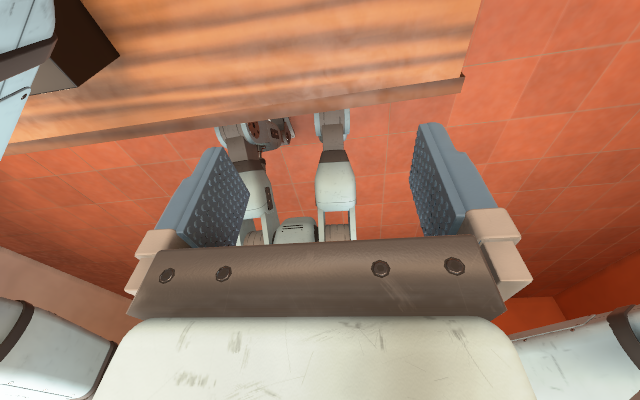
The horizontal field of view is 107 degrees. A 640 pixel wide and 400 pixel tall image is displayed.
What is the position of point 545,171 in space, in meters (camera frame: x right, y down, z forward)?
(1.540, -0.195, 1.639)

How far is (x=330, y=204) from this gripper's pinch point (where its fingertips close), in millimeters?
660

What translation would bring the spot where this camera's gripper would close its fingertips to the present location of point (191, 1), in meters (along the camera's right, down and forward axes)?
(-0.149, -0.210, 0.147)

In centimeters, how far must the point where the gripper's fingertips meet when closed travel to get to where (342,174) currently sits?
64.6

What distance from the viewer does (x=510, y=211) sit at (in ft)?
6.538

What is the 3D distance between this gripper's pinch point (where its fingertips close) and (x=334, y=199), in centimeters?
64.9

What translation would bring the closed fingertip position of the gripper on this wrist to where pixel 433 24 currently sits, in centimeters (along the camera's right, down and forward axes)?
(13.8, -19.4, 16.3)

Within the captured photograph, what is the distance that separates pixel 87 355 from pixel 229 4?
0.544 metres

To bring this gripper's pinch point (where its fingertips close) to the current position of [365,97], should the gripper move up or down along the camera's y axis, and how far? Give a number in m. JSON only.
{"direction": "up", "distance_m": 0.136}

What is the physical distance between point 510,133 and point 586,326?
1521 millimetres

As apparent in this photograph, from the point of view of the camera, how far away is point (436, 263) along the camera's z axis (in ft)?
0.197

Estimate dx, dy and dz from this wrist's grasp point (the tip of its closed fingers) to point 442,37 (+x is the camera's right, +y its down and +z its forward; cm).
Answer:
(15.4, -18.6, 17.3)

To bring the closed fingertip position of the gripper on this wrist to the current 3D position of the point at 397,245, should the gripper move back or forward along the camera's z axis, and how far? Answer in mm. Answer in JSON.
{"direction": "back", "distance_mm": 65}

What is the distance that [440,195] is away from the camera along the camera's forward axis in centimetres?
8.8

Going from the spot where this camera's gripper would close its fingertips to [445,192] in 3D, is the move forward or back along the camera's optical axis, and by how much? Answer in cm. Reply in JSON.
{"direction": "back", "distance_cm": 4.7}

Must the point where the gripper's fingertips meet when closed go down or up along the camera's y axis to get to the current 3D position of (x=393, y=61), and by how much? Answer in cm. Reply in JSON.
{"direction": "up", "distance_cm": 16.8}

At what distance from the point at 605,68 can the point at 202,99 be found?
176.0 cm

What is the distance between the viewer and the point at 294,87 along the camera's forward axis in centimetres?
35.4

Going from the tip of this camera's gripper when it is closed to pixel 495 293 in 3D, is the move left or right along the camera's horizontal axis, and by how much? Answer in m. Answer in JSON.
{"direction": "right", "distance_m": 0.039}

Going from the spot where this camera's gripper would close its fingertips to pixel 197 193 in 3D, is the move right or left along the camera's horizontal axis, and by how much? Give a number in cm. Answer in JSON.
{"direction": "left", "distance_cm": 5.3}
